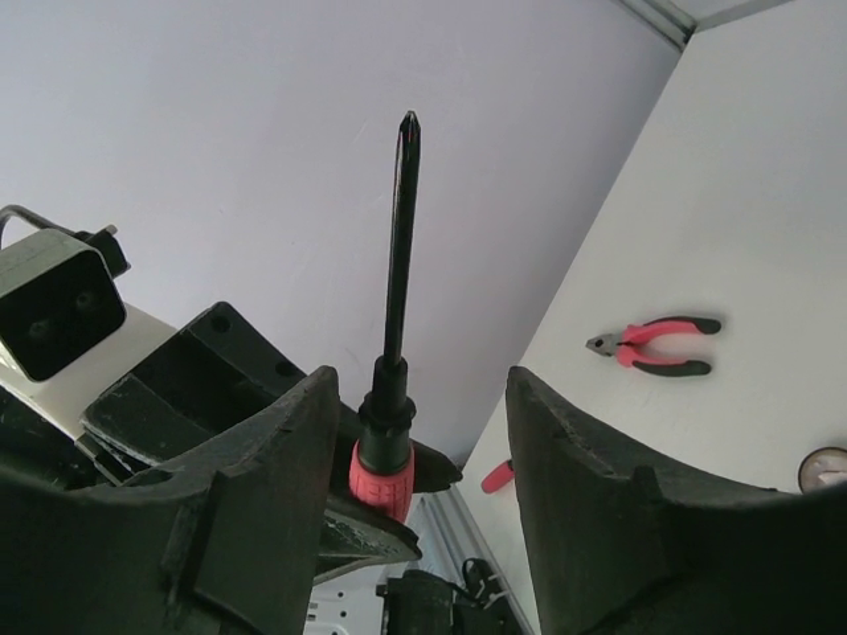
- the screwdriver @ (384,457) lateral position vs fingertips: Left 1 cm
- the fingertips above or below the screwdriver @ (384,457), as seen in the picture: Above
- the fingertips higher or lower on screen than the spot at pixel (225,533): Higher
